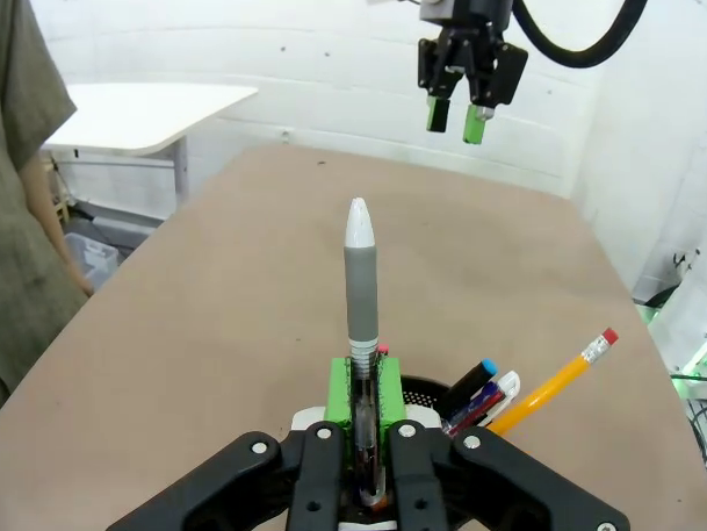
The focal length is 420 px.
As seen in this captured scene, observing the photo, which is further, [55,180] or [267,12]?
[55,180]

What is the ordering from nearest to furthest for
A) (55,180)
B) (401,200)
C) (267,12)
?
1. (401,200)
2. (267,12)
3. (55,180)

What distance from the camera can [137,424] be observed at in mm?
250

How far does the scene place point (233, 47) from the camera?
1510mm

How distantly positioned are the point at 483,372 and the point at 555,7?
153.0 cm

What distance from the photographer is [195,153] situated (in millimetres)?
1815

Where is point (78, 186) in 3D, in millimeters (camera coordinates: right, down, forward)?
(-1630, -474, 2095)

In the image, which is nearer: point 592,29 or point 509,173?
point 592,29

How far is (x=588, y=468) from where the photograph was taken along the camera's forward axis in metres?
0.257

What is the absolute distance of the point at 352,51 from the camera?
1.449 metres

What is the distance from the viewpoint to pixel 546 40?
1.197ft

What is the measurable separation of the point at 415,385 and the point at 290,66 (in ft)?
5.227

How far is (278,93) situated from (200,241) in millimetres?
1342

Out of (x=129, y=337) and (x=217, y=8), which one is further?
(x=217, y=8)

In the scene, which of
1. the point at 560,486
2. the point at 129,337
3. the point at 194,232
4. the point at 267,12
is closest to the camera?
the point at 560,486

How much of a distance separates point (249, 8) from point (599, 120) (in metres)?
1.423

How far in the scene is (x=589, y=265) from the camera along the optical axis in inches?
19.95

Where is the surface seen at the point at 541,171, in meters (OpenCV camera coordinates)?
(0.747, -0.375, 1.531)

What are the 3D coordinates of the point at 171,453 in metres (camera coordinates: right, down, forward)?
(-0.119, 0.123, 0.238)

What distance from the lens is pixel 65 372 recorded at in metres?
0.270

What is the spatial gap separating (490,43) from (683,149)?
1.573 meters

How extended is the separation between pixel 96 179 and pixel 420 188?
214.1 centimetres

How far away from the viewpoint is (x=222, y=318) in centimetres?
34.8
